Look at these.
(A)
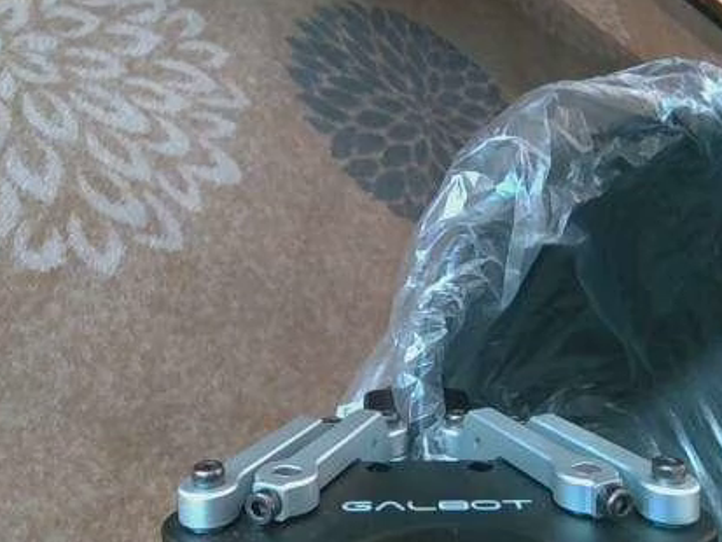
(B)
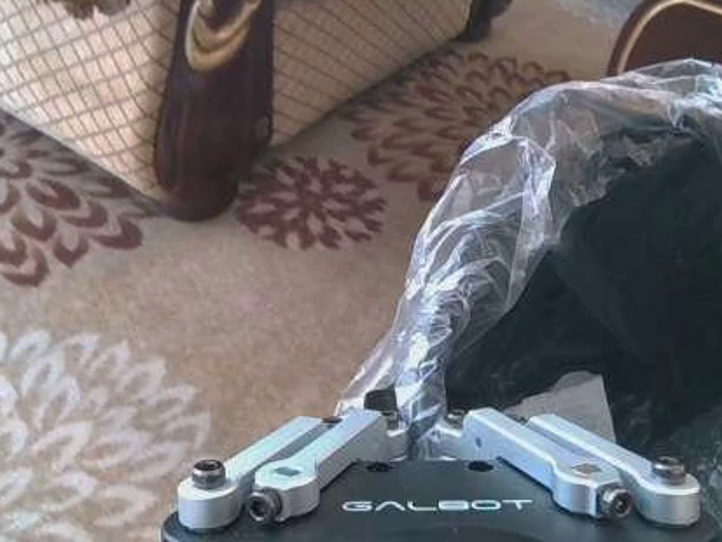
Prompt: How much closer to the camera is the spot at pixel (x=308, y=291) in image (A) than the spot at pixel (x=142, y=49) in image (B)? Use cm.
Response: 14.8

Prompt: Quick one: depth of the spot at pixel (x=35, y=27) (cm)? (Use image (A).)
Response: 58.1

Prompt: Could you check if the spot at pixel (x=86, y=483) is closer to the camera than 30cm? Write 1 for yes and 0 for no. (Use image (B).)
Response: 0

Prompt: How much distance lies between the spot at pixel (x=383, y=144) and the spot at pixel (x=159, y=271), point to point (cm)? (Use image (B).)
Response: 44.2

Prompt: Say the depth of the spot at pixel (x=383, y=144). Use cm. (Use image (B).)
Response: 111.9

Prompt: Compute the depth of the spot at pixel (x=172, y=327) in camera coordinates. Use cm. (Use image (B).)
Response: 78.8

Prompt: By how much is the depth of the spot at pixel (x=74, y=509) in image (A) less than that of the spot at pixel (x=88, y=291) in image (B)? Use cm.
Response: 39.6

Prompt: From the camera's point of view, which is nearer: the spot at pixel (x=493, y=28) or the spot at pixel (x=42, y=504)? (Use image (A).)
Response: spot at pixel (x=42, y=504)

